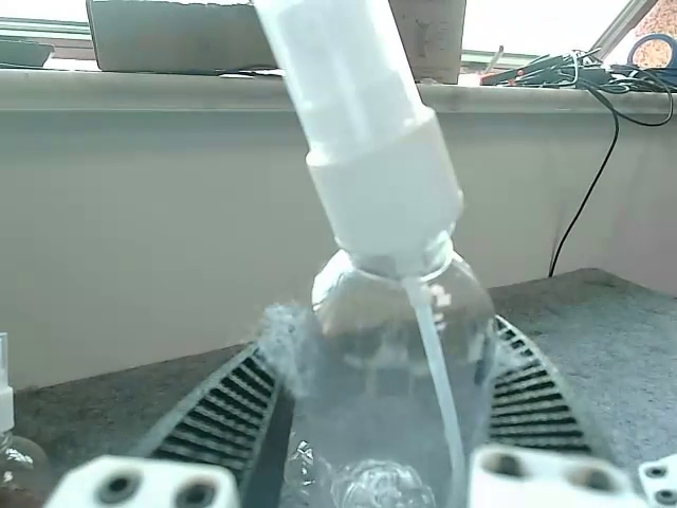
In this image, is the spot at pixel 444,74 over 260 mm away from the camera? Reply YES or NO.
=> YES
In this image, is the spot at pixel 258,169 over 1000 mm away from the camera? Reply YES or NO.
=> NO
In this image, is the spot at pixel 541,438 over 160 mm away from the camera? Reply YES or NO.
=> NO
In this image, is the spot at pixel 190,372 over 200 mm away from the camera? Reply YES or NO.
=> YES
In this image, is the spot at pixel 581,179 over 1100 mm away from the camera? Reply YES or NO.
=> NO
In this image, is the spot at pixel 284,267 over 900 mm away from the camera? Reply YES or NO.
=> NO
